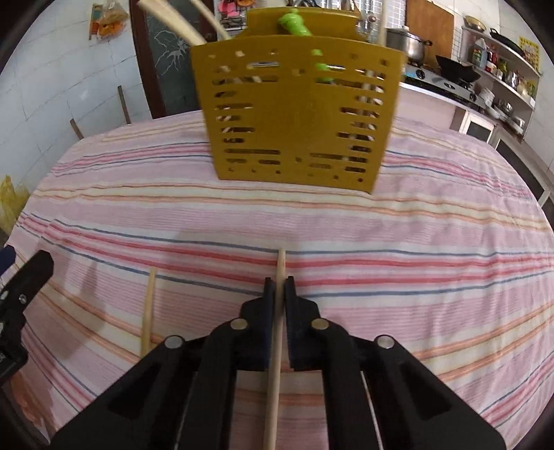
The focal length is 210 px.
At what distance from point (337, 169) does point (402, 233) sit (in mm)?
76

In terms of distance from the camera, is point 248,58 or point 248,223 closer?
point 248,58

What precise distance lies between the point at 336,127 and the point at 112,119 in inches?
69.37

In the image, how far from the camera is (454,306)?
0.106m

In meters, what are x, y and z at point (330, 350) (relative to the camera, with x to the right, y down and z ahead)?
(0.018, 0.042, 0.063)

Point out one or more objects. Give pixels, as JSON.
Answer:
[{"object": "wooden chopstick", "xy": [277, 332]}]

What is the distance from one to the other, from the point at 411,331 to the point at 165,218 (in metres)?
0.205

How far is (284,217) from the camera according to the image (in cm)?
16.2

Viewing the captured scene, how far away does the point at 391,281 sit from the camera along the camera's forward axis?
4.88 inches

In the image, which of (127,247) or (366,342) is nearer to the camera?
(366,342)

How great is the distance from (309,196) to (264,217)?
0.044 metres

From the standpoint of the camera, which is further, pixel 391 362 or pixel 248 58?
pixel 248 58

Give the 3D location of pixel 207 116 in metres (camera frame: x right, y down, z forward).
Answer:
(-0.057, -0.090, 0.150)

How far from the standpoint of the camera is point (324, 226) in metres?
0.155

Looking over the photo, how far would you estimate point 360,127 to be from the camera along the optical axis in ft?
0.461

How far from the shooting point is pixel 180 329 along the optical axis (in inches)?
4.33

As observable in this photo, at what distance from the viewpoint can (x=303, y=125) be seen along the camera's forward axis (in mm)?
148

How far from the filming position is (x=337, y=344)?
0.066 m
